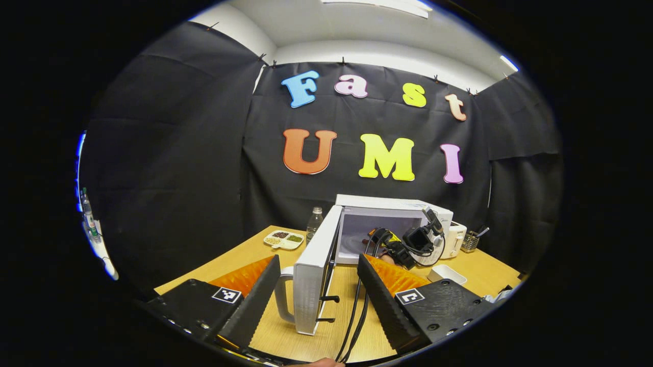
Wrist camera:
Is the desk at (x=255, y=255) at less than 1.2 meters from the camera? yes
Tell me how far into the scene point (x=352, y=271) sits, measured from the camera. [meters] around 0.451 meters
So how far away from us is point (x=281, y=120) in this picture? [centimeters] around 89.8 centimeters
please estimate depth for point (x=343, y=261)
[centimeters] around 50.3 centimeters
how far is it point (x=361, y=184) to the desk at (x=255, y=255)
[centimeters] around 67.4 centimeters
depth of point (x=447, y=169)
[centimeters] around 81.1 centimeters
